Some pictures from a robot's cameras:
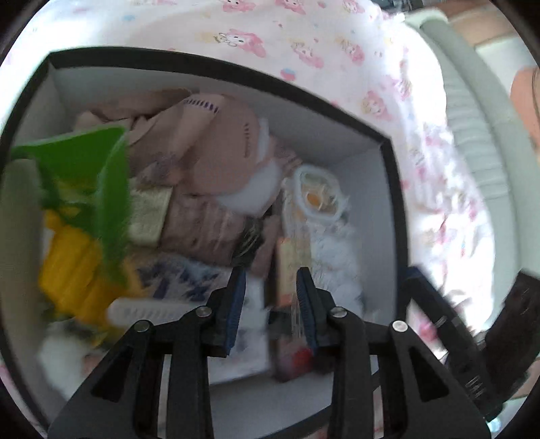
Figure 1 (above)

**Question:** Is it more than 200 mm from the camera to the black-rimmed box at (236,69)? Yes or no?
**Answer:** no

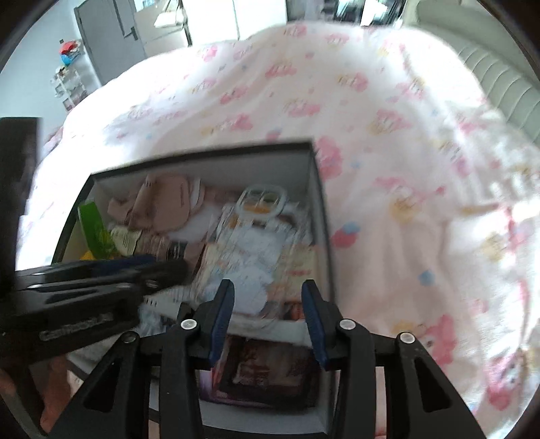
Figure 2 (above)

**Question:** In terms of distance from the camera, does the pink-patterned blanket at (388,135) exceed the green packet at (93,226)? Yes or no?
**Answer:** yes

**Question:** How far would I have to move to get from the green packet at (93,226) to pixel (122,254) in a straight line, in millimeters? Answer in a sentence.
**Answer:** That's roughly 51 mm.

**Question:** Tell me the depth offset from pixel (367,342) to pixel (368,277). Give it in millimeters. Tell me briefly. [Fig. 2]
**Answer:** 136 mm, approximately.

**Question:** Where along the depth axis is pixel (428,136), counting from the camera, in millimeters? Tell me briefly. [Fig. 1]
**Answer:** Close to 419 mm.

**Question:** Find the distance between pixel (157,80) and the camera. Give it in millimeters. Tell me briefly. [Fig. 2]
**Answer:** Approximately 534 mm.

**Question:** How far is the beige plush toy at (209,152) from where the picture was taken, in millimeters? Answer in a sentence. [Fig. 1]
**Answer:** It's 137 mm away.

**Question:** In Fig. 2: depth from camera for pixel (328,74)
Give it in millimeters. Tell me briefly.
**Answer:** About 428 mm.

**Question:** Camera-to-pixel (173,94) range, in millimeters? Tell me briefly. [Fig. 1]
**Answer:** Approximately 116 mm.

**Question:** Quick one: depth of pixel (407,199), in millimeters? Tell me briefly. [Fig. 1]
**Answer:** Around 349 mm.

